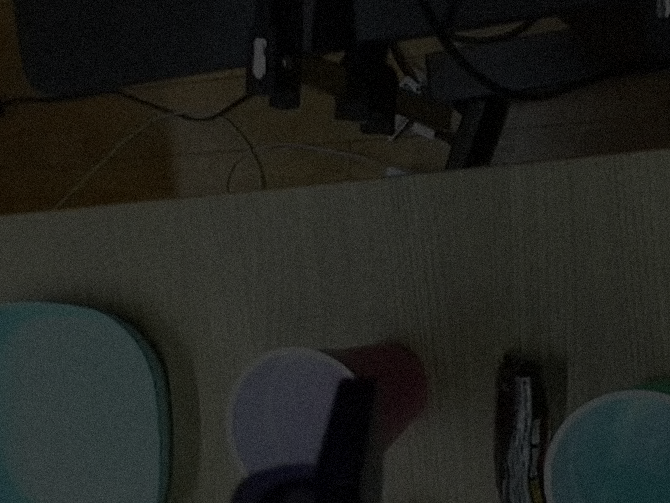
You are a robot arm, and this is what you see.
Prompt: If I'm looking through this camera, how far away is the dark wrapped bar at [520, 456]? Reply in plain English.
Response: 51 cm, roughly.

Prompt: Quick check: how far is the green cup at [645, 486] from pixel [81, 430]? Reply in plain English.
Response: That's roughly 42 cm.

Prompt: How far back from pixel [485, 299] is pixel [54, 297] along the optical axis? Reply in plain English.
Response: Approximately 15 cm.

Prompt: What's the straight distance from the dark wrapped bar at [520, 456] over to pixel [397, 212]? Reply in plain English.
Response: My estimate is 17 cm.

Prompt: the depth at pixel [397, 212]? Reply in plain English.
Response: The depth is 57 cm.

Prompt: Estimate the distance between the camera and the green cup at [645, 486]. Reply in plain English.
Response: Estimated at 49 cm.

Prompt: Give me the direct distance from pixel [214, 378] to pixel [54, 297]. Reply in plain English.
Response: My estimate is 15 cm.

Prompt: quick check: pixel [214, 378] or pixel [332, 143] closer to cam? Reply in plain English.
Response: Pixel [214, 378] is closer to the camera.

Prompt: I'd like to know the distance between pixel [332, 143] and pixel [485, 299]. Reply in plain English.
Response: ~88 cm

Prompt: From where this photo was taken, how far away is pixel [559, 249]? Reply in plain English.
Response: It's about 52 cm away.

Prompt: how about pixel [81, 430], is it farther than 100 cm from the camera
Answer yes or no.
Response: No.

